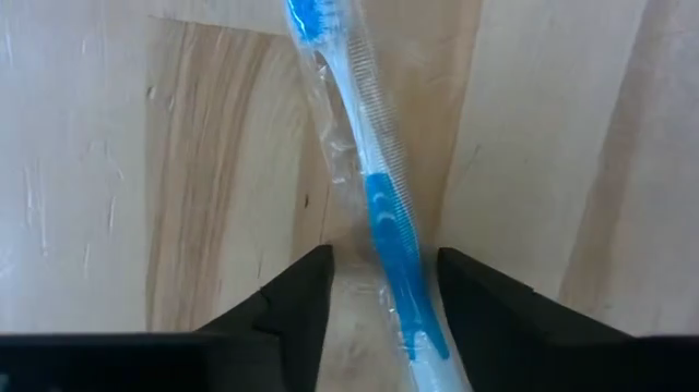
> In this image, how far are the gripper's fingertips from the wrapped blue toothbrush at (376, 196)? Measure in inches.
1 inch
